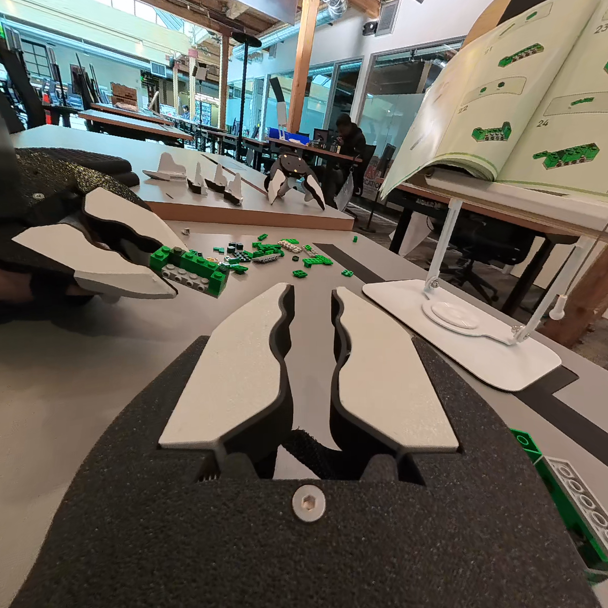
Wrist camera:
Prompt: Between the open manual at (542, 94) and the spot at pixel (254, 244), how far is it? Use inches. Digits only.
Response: 15

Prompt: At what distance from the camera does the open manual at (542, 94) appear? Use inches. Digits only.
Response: 11

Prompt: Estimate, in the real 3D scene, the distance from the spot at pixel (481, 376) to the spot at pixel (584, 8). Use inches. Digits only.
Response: 14

